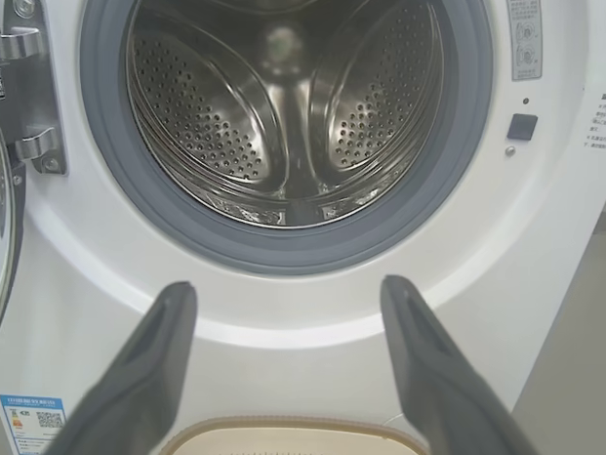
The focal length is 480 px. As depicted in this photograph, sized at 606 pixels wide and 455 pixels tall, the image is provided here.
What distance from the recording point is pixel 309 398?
0.533m

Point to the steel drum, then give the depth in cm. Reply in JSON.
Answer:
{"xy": [281, 71], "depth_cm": 72.4}

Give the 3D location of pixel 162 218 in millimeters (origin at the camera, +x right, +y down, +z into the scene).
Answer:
(-129, -8, 443)

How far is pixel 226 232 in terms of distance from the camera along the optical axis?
0.468 metres

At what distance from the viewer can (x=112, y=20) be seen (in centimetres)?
36.3

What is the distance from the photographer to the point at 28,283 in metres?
0.442

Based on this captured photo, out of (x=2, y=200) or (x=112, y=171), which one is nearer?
(x=2, y=200)

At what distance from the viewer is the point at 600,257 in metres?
1.235

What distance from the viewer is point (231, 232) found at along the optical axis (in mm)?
471

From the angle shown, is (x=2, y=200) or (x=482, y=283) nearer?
(x=2, y=200)

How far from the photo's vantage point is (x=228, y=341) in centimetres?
49.0

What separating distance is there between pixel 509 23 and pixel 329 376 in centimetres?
37.8

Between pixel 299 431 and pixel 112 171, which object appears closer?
pixel 112 171

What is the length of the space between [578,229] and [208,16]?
545 mm

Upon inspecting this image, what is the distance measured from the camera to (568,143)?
1.356ft

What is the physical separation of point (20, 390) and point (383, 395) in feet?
1.302

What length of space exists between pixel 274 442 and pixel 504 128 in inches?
15.66

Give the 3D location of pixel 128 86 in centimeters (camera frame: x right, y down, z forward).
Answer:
(-14.0, -11.3, 38.9)
